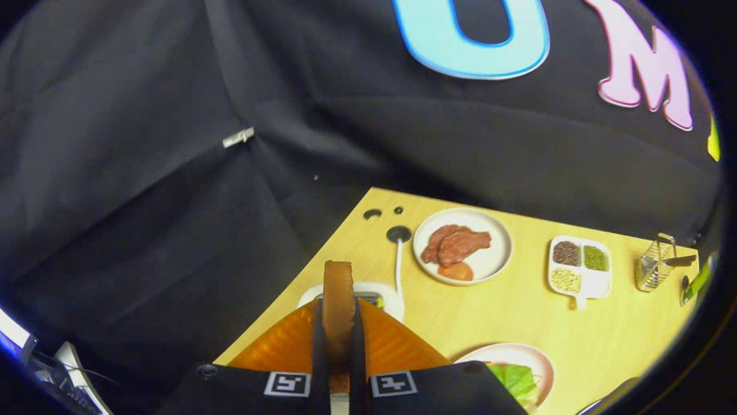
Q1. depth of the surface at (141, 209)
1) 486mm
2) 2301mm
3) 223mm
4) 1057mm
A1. 1)

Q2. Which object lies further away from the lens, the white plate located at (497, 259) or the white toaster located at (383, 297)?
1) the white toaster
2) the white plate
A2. 2)

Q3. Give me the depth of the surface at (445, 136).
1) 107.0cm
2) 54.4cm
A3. 2)

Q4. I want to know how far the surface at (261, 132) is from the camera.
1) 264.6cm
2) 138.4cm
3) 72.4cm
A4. 3)

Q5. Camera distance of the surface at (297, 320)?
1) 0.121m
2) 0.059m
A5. 1)

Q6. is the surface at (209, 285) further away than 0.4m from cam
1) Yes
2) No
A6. 1)

